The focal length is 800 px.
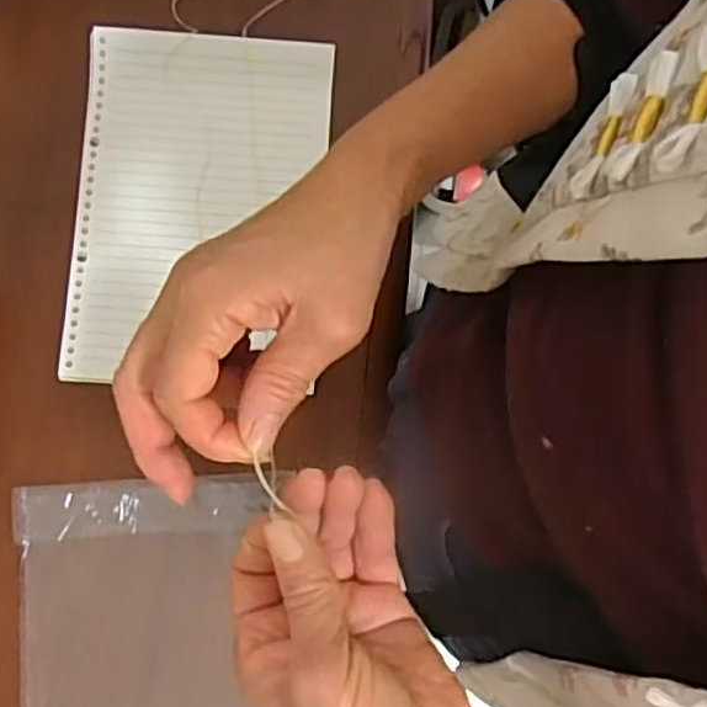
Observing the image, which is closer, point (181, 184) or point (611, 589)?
point (611, 589)

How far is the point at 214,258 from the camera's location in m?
0.275

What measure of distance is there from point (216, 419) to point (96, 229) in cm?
30.8

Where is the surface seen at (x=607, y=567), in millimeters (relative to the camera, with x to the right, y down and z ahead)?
(89, 76, 302)

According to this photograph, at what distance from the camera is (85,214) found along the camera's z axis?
0.544m

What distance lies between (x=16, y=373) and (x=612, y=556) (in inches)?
15.65

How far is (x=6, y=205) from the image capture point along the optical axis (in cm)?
55.7

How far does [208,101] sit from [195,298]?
1.114 feet

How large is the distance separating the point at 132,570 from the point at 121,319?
169 mm

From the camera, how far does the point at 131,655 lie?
0.518 m

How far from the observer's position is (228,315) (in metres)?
0.274

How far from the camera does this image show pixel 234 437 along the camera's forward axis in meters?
0.290

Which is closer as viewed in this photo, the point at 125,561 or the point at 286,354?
the point at 286,354

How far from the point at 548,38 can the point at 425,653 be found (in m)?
0.237

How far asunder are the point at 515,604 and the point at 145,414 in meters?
0.190

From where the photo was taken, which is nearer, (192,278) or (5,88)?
(192,278)

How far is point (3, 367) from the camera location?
52.4 centimetres

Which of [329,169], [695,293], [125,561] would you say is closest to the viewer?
[695,293]

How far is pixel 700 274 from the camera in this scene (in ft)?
0.727

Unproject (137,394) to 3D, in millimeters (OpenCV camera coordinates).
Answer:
(-83, 16, 297)

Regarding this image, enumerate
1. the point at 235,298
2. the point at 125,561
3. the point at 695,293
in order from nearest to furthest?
1. the point at 695,293
2. the point at 235,298
3. the point at 125,561

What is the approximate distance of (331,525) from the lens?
1.041ft

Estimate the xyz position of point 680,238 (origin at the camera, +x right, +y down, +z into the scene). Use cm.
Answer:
(8.6, -3.1, 22.6)
